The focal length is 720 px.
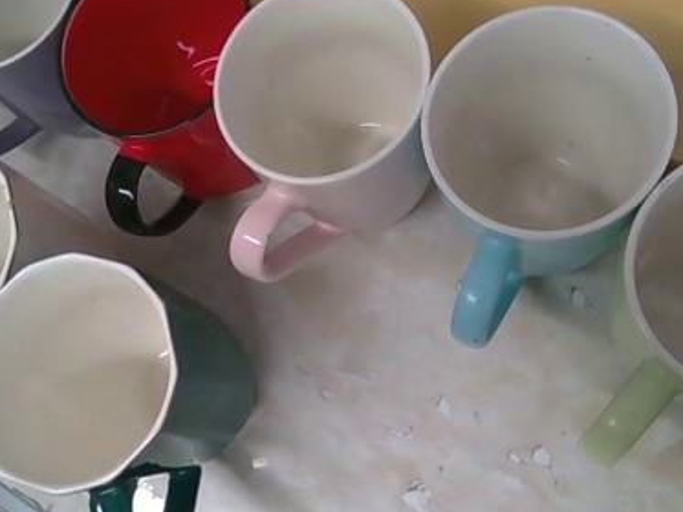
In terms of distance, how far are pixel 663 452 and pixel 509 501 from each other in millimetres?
68

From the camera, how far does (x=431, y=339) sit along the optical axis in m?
0.33

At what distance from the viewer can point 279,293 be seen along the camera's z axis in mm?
356

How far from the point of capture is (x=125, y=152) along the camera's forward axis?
0.994 ft

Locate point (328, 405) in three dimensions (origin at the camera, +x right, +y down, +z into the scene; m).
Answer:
(-0.006, 0.070, 0.336)

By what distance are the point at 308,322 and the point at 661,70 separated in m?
0.19

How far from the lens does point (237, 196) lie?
37.2 cm

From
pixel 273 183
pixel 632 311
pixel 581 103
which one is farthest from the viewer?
pixel 581 103

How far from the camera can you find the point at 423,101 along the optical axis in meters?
0.25

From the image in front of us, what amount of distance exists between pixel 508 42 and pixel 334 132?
0.360 ft

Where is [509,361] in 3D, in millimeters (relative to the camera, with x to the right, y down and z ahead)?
(76, 48, 322)

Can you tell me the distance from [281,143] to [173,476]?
0.15 m

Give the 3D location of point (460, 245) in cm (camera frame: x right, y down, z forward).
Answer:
(5.6, -0.4, 34.1)

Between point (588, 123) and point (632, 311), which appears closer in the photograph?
point (632, 311)

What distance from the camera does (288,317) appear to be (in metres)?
0.35

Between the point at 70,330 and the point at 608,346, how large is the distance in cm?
23.0

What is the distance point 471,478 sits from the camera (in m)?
0.31

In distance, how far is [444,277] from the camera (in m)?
0.34

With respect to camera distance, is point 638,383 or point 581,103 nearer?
point 638,383

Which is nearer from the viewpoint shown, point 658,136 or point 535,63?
point 658,136

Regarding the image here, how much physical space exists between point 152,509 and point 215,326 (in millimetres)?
104

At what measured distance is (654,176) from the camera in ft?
0.74

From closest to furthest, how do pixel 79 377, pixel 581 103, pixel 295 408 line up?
pixel 581 103, pixel 79 377, pixel 295 408
